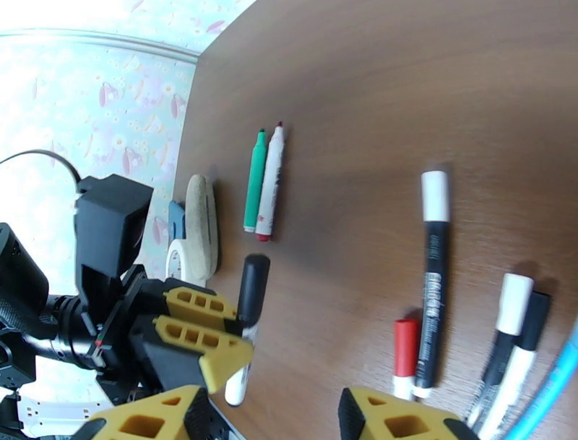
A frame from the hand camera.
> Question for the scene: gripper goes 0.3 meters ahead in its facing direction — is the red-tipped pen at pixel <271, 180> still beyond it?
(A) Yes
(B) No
(B) No
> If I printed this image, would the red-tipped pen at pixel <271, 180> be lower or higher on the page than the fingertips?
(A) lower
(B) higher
(B) higher
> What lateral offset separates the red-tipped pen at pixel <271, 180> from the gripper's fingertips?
Left by 0.013 meters.
